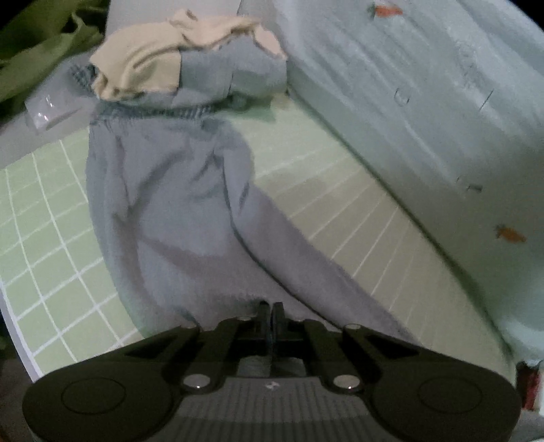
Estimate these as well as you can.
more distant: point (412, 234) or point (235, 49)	point (412, 234)
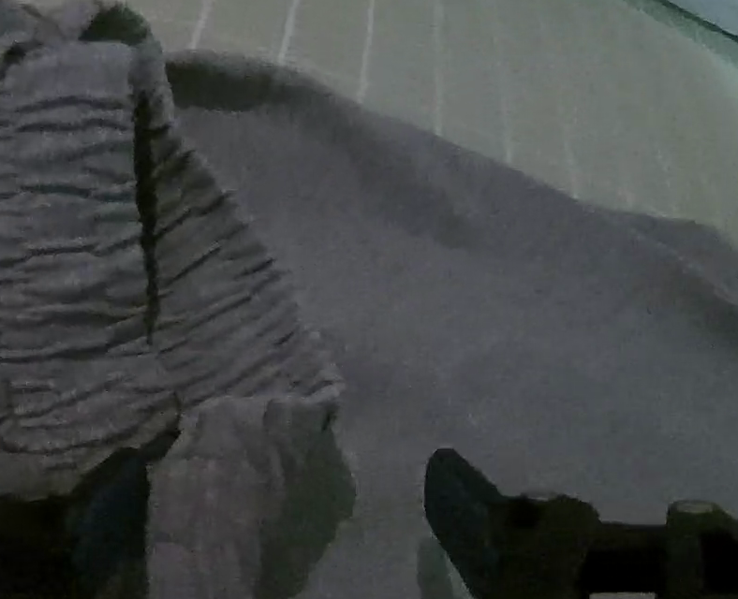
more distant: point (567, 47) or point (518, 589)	point (567, 47)
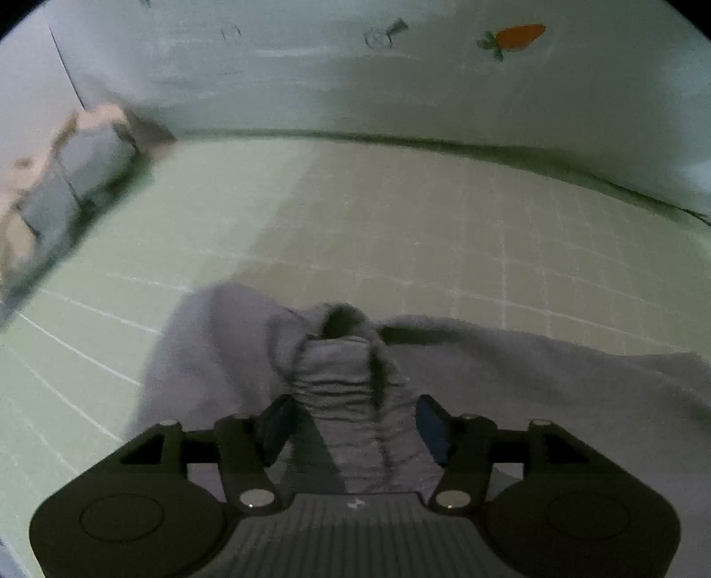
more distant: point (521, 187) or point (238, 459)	point (521, 187)
